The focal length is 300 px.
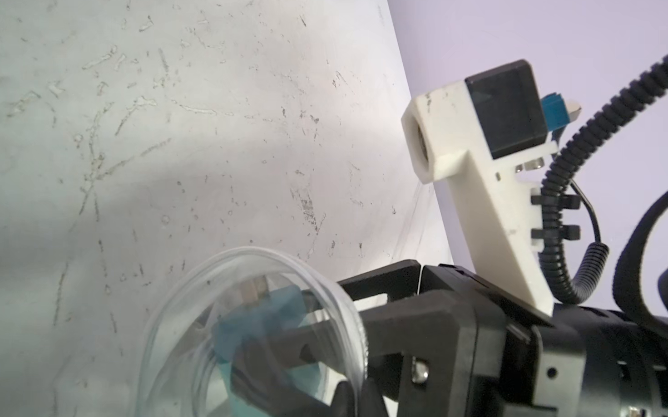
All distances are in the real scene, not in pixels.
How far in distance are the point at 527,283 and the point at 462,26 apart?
54.3 cm

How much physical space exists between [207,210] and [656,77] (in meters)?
0.183

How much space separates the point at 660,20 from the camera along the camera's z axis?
385 mm

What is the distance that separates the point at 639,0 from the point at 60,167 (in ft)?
2.075

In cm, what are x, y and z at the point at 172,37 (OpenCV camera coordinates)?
(-8.4, -8.4, 17.6)

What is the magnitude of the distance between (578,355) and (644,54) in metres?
0.538

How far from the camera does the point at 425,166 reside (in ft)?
0.408

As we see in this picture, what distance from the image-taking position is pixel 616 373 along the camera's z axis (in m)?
0.099

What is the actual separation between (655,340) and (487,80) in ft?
0.379

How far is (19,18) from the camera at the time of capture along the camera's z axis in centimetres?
12.6

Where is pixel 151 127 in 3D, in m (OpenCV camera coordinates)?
(-0.084, -0.035, 0.154)

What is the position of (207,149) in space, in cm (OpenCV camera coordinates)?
(-6.8, -2.9, 17.6)

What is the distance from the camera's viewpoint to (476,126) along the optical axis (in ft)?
0.359

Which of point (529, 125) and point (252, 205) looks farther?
point (252, 205)

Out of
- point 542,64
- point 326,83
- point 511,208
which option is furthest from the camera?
point 542,64

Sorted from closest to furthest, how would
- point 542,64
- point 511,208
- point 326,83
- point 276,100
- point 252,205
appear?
point 511,208
point 252,205
point 276,100
point 326,83
point 542,64

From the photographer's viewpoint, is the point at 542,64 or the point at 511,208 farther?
the point at 542,64

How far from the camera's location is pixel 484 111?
0.359 ft

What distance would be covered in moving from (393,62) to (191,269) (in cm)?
43.6

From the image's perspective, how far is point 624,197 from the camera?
1.398 feet

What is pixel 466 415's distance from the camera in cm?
8.3

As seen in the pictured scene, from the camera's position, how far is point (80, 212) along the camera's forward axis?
12.5cm

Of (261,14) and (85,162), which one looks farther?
(261,14)
